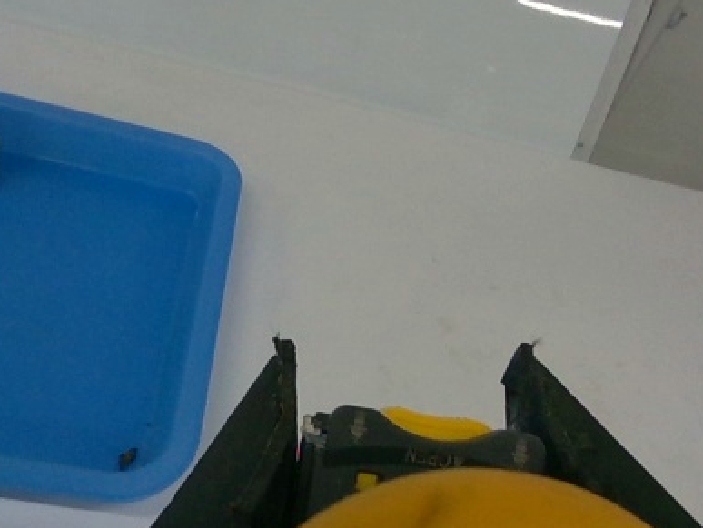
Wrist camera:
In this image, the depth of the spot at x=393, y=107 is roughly 66.7 cm.
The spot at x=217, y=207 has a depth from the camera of 45.1 cm.
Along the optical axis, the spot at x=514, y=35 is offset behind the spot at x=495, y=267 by 10.6 cm.
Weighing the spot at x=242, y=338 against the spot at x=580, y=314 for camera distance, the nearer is the spot at x=242, y=338.
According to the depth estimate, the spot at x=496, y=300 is 52.1 cm from the camera.
